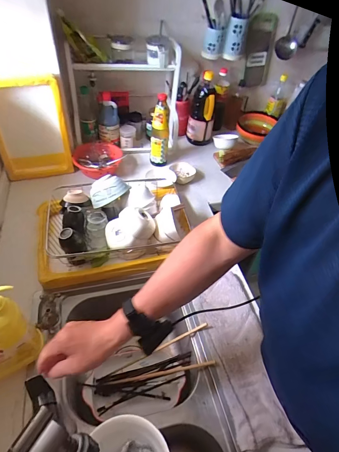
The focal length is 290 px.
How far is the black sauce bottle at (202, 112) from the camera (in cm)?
123.7
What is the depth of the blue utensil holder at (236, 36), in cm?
113.7
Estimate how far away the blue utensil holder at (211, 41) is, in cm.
112.7
